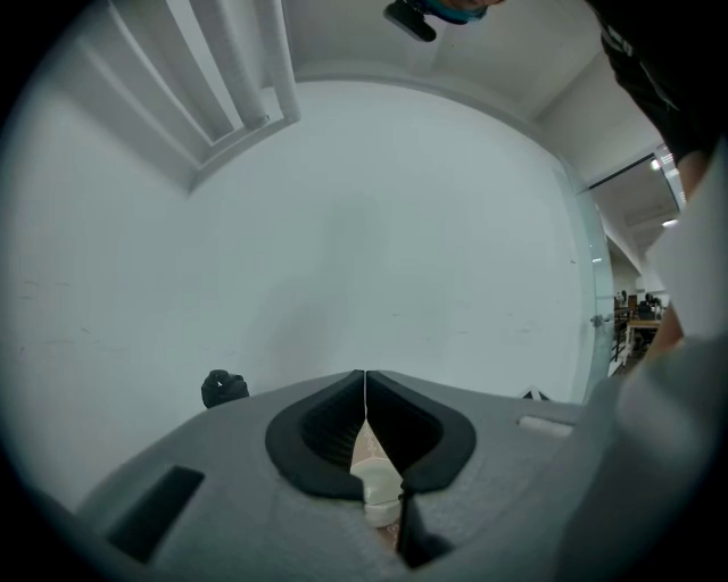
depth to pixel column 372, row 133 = 67 cm
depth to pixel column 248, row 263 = 56 cm
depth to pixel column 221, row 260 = 55 cm
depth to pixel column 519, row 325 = 62 cm
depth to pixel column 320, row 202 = 61 cm
